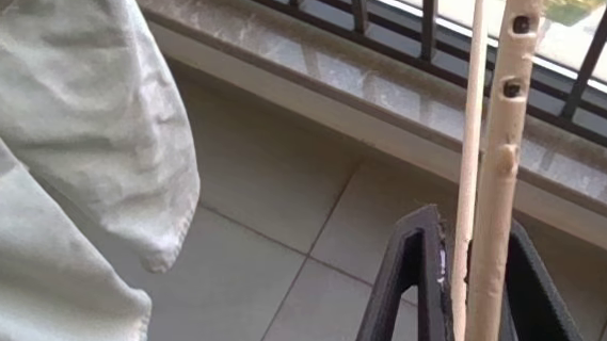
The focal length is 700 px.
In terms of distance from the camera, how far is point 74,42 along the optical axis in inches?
25.93

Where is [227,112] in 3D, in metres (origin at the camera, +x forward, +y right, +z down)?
(1.609, -0.162, -0.125)

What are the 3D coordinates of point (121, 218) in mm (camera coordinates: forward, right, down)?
(843, -209, 59)

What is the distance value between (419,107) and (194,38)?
1.524 ft

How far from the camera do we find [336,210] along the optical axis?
1481 mm

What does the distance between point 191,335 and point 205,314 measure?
0.162 feet

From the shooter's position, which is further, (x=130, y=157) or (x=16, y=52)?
(x=130, y=157)

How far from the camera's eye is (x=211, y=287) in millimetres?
1467

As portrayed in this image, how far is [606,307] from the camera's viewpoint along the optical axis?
1.32 metres

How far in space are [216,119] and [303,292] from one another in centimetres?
44.5

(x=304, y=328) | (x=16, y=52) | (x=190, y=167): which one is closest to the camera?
(x=16, y=52)

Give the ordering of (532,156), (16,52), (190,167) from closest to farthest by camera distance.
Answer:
(16,52) < (190,167) < (532,156)

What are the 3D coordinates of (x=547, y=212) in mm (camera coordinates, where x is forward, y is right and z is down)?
(1297, 470, 79)

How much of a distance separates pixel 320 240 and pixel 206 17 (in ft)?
1.59

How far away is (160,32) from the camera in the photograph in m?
1.48

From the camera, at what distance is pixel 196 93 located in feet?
5.38

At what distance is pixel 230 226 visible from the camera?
1509 millimetres

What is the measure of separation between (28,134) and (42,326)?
20.0cm

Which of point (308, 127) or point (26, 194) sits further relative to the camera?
point (308, 127)

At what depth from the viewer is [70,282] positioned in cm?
72.8

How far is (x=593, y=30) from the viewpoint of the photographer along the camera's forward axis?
0.99 meters

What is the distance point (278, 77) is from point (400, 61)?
27.7 centimetres

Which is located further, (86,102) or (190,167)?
(190,167)
